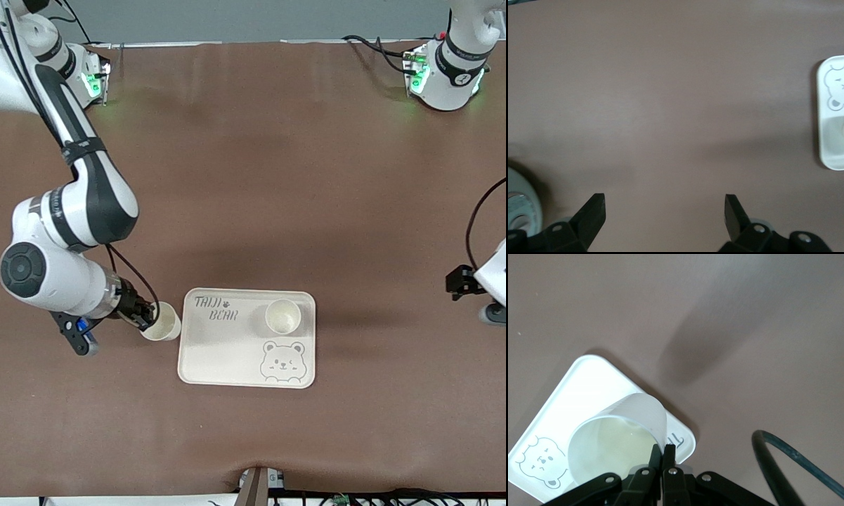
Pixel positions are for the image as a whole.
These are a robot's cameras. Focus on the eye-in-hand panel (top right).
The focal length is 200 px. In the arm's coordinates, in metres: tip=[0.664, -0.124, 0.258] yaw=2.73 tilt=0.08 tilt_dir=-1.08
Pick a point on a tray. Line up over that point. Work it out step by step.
Tray: pixel (832, 113)
Where the gripper would land: (681, 152)
Gap right in the picture ~ 0.302 m
Gap up in the picture ~ 0.078 m
Picture right, in the arm's axes = (cos(yaw), sin(yaw)) = (cos(2.73), sin(2.73)) = (-0.916, 0.400)
Picture up, in the arm's axes = (-sin(yaw), cos(yaw)) = (-0.400, -0.916)
Move = gap right * picture right + gap up * picture up = 0.302 * (-0.916, 0.400) + 0.078 * (-0.400, -0.916) = (-0.308, 0.049) m
Goal = tip + move = (0.664, -0.124) + (-0.308, 0.049) = (0.356, -0.075) m
Length of the move = sqrt((-0.308)**2 + 0.049**2) = 0.312 m
Lined up already (within 0.02 m)? 0.312 >= 0.02, so no
